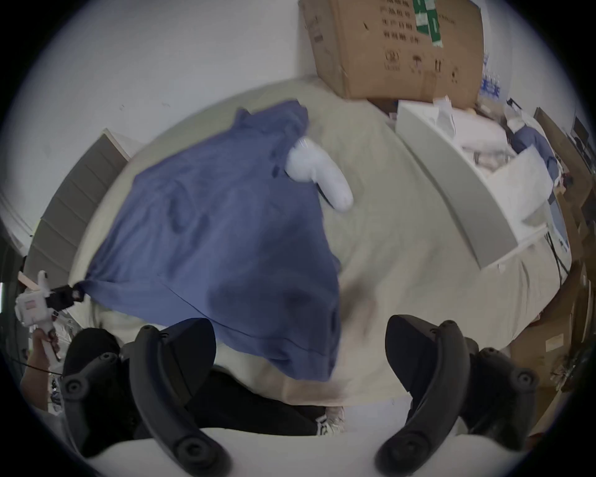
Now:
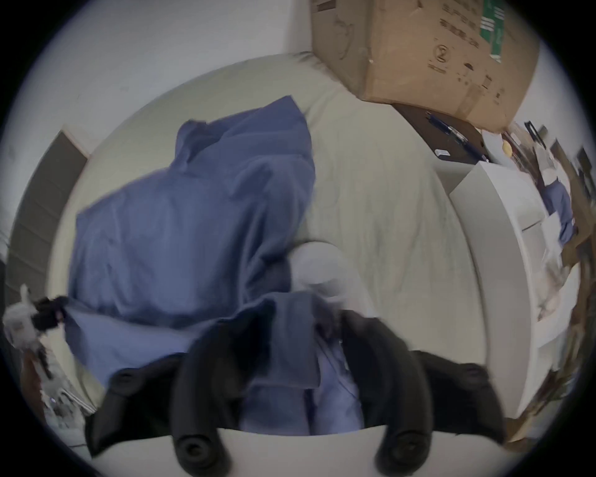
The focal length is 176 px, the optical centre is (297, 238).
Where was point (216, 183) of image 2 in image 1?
[259, 136]
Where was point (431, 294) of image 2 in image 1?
[378, 164]
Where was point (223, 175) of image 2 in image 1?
[263, 133]
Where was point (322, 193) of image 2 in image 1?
[313, 135]
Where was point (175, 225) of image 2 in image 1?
[234, 153]
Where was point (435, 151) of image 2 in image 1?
[389, 116]
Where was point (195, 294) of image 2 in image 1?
[243, 175]
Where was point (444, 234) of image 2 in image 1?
[387, 144]
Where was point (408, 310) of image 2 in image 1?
[361, 169]
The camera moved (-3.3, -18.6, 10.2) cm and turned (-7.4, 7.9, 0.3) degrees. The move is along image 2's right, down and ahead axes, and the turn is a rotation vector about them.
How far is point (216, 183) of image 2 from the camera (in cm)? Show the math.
Match in image 1: (259, 136)
Lens distortion: too large to triangulate
Estimated depth ≈ 16.7 cm
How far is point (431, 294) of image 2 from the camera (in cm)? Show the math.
Match in image 1: (378, 164)
Lens distortion: too large to triangulate
Estimated depth ≈ 12.1 cm
